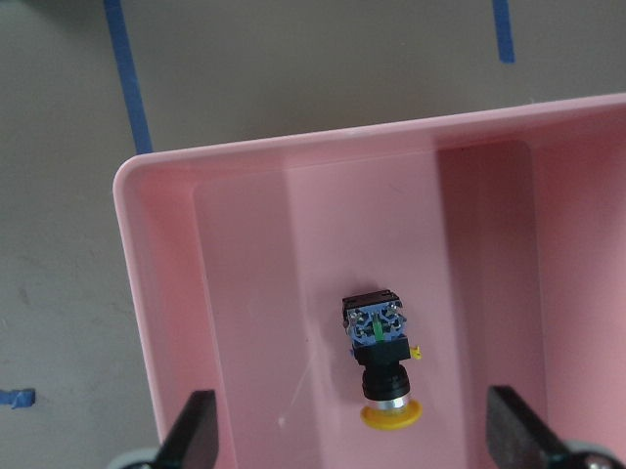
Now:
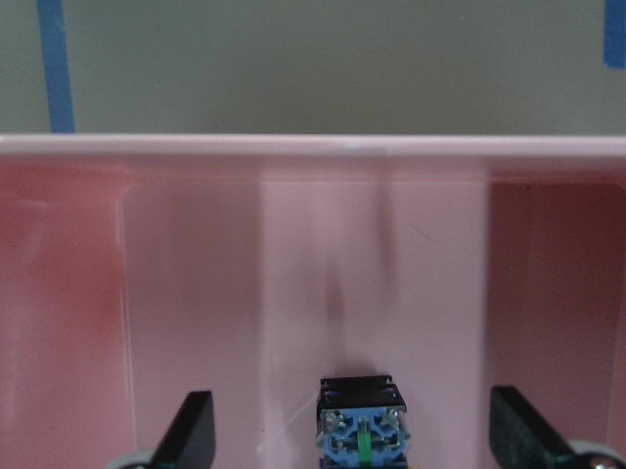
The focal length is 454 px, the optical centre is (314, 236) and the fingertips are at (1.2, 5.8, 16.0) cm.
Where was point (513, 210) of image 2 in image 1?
[454, 166]
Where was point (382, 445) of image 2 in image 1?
[389, 328]
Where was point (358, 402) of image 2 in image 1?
[369, 302]
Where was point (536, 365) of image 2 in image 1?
[485, 272]
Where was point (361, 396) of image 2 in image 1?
[371, 299]
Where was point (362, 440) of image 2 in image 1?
[376, 327]
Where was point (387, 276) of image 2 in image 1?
[378, 222]
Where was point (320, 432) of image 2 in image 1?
[348, 325]
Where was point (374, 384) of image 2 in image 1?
[378, 293]
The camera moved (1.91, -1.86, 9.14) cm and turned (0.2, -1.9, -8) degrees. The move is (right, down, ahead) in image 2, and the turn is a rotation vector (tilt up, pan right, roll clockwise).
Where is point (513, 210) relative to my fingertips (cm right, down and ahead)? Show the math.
In image 1: (454, 166)
Lens distortion: small
Without the rotation = (454, 166) rotated by (-0.2, 1.9, 8) degrees = (479, 188)
Disparity in x = 479 − 513 = -34 px
Pixels from centre = 479 − 314 = 165 px
Depth = (focal length × move right − pixels from centre × move ahead) / disparity = (454 × 1.91 − 165 × 9.14) / (-34) = (867.14 − 1508.1) / (-34) = -640.96 / (-34) = 18.9 cm
Right of the camera = (x − centre x) × depth / focal length = (513 − 314) × 18.9 / 454 = 8.3 cm
Down from the camera = (y − centre y) × depth / focal length = (210 − 236) × 18.9 / 454 = -1.1 cm
Offset = (right, down, depth) − fingertips = (8.3, -1.1, 18.9) − (1.2, 5.8, 16.0) = (7.1, -6.9, 2.9) cm
Would closing now pinch that exact spot? no
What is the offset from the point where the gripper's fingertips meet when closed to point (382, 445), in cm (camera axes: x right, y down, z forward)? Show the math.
In image 1: (389, 328)
Lens distortion: small
Without the rotation = (389, 328) rotated by (-0.2, 1.9, 8) degrees = (391, 341)
Disparity in y = 341 − 445 = -104 px
Pixels from centre = 341 − 236 = 105 px
Depth = (focal length × move down − pixels from centre × move ahead) / disparity = (454 × (-1.86) − 105 × 9.14) / (-104) = (-844.44 − 959.7) / (-104) = -1804.14 / (-104) = 17.3 cm
Right of the camera = (x − centre x) × depth / focal length = (382 − 314) × 17.3 / 454 = 2.6 cm
Down from the camera = (y − centre y) × depth / focal length = (445 − 236) × 17.3 / 454 = 8.0 cm
Offset = (right, down, depth) − fingertips = (2.6, 8.0, 17.3) − (1.2, 5.8, 16.0) = (1.4, 2.2, 1.3) cm
Would closing now pinch that exact spot? no
